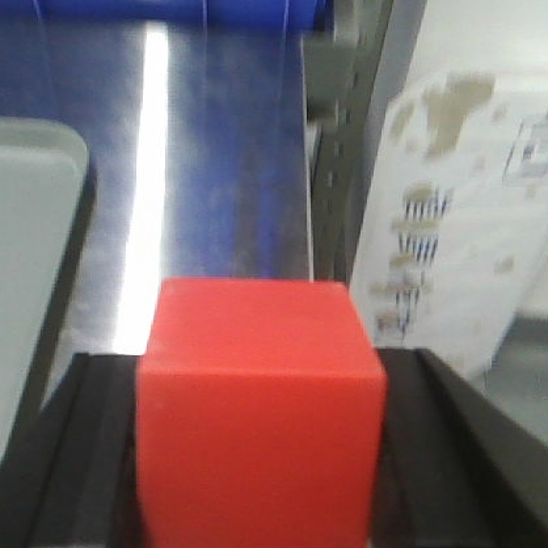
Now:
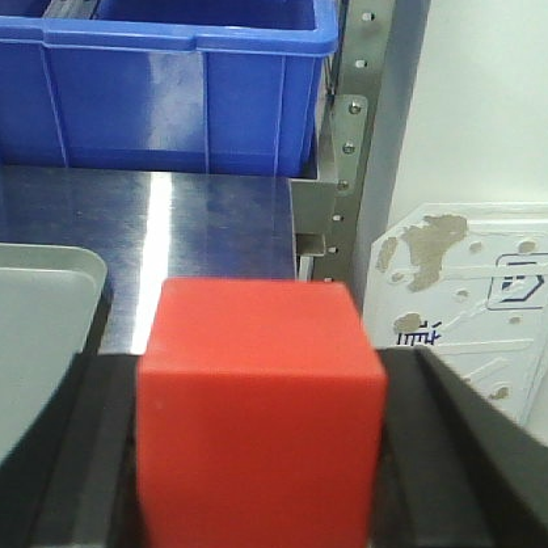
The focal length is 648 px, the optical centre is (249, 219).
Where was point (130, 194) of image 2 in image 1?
[117, 58]
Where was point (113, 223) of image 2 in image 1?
[97, 94]
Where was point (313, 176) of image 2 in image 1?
[329, 31]
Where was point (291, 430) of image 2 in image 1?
moved
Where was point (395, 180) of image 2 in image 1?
[418, 36]
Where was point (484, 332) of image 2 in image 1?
[497, 201]
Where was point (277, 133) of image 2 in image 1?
out of view
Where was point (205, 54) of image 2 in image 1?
out of view
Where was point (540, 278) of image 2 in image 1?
out of view
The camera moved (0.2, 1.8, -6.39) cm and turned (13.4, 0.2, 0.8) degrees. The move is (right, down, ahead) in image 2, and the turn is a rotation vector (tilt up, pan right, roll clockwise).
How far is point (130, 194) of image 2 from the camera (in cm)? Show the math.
Same point in image 1: (117, 58)
Lens distortion: small
With the camera's turn undone = (117, 58) rotated by (-13.4, -0.2, -0.8) degrees = (117, 214)
Shift in y = 214 - 194 = 20 px
Pixels from centre = 214 - 219 = -5 px
Depth = (focal length * move down - pixels from centre * move ahead) / shift = (648 * 1.8 - (-5) * (-6.39)) / 20 = (1166.4 - 31.95) / 20 = 1134.45 / 20 = 56.7 cm
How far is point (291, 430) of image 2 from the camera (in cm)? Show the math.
Same point in image 1: it moved, so can't triangulate
Depth by eye ~ 8.3 cm
